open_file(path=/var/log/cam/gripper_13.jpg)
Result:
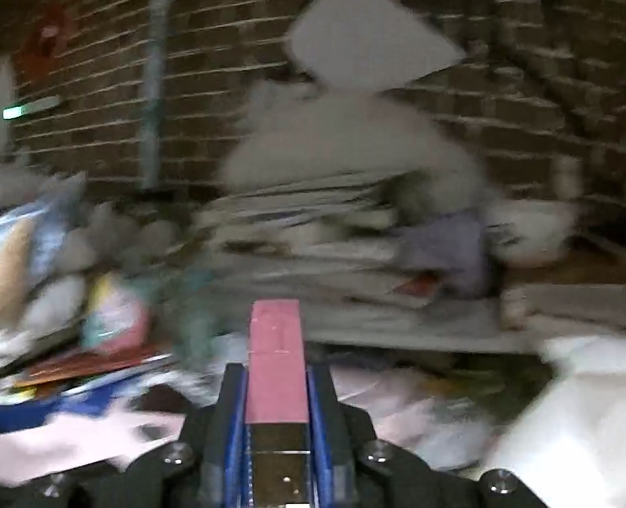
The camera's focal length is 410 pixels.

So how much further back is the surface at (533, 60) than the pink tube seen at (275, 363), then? 44.6 cm.
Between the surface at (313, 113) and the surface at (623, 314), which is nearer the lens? The surface at (623, 314).
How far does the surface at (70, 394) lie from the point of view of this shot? 33.2 cm.
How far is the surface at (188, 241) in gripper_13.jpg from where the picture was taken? 57.2 cm.
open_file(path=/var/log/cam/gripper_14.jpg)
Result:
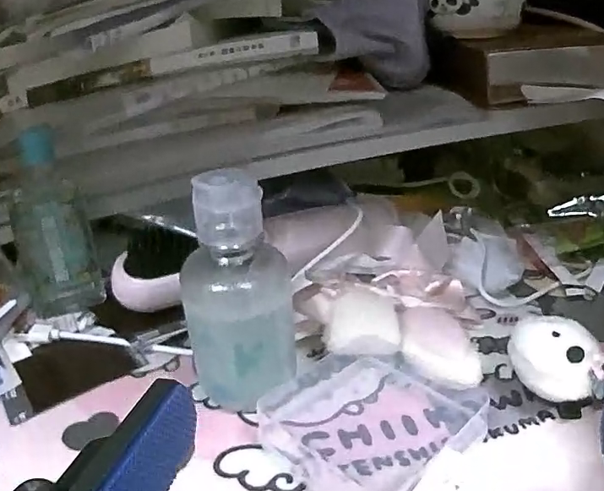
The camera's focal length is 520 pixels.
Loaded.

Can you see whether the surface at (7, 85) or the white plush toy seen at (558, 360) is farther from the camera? The surface at (7, 85).
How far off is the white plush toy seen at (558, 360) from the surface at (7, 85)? 42.7 cm.
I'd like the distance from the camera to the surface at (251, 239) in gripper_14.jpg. 20.4 cm.
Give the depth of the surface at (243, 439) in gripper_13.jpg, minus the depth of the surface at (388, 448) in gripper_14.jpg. -11.1 cm.
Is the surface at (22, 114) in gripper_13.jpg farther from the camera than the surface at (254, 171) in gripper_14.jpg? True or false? True.
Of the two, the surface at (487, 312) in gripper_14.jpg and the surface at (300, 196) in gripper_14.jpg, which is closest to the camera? The surface at (487, 312) in gripper_14.jpg.
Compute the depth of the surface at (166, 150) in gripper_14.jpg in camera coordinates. 32.4 cm.
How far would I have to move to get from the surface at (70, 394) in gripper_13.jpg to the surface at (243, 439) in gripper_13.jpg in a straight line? 33.8 cm.
